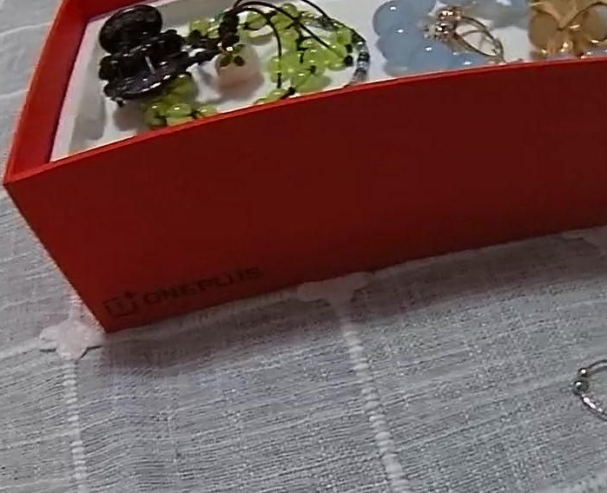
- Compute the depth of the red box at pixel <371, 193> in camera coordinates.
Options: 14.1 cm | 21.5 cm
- 14.1 cm
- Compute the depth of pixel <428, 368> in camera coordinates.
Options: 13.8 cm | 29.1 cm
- 13.8 cm
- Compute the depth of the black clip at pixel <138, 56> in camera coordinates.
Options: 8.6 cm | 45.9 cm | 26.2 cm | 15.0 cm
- 15.0 cm
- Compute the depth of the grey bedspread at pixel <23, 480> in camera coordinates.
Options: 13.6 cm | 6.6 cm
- 13.6 cm
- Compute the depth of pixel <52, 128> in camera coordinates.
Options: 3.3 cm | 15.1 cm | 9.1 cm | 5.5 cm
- 15.1 cm
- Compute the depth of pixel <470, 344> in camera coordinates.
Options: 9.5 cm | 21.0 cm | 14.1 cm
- 14.1 cm
